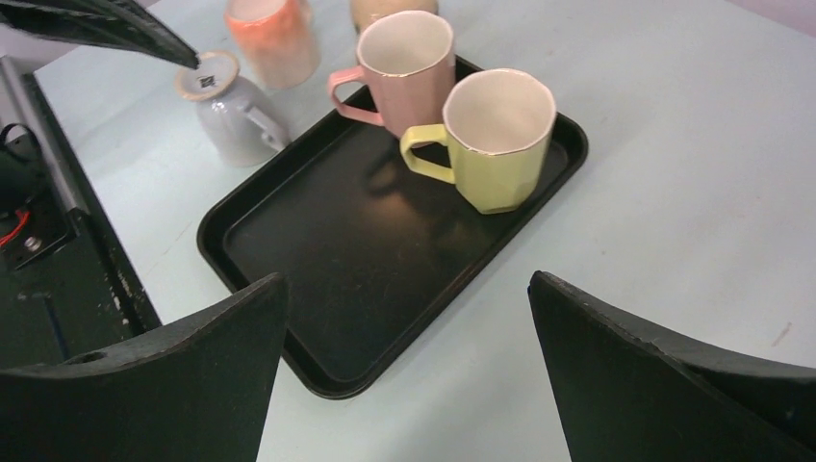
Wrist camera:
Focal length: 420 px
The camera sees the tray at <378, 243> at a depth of 396 millimetres.
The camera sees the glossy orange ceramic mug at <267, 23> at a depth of 440 millimetres.
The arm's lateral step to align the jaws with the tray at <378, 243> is 31 millimetres left.
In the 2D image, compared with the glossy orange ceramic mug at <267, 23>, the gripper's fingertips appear lower.
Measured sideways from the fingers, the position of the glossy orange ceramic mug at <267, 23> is 153 millimetres left.
